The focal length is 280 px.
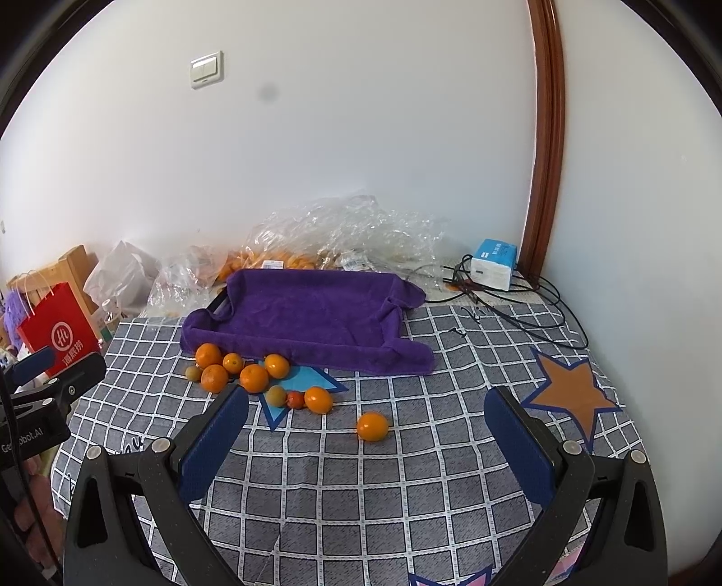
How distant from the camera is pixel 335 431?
29.8 centimetres

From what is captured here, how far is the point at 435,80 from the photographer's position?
1.465 ft

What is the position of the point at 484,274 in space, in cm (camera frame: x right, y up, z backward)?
(24.4, 6.7, -53.7)

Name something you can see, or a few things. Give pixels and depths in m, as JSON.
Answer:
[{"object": "blue-white box", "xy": [493, 264], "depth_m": 0.516}, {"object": "purple tray", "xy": [312, 311], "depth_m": 0.475}]

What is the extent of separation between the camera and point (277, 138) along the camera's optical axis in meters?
0.520

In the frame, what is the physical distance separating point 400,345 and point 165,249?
2.392ft

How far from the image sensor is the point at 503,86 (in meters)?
0.436

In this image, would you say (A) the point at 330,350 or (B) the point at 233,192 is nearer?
(A) the point at 330,350

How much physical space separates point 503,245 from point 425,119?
13.42 inches

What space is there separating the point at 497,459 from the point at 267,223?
0.593 m

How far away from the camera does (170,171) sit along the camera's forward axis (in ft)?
1.739

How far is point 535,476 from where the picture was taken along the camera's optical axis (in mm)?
63

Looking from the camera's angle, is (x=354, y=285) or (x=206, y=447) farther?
(x=354, y=285)

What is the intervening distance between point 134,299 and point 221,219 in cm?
34.2

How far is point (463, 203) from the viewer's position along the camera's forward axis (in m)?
0.608

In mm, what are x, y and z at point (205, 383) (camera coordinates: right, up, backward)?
(-219, -104, -323)

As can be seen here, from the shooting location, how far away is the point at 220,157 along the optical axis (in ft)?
1.744

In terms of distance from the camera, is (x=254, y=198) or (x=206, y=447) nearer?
(x=206, y=447)
